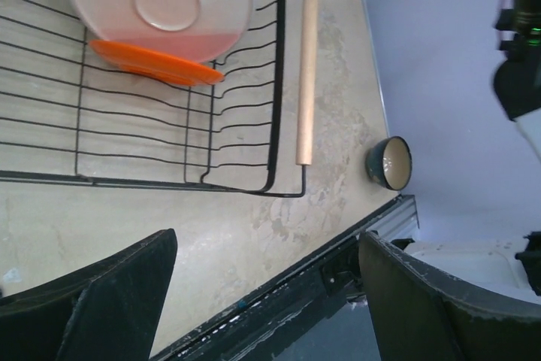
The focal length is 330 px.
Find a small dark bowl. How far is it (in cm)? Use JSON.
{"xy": [390, 162], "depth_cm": 71.7}
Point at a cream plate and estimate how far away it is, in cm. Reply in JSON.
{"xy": [162, 18], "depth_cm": 37.7}
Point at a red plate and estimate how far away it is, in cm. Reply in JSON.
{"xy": [156, 64], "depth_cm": 33.8}
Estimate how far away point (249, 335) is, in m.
0.546
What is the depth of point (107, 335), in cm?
8.8
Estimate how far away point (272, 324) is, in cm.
57.6
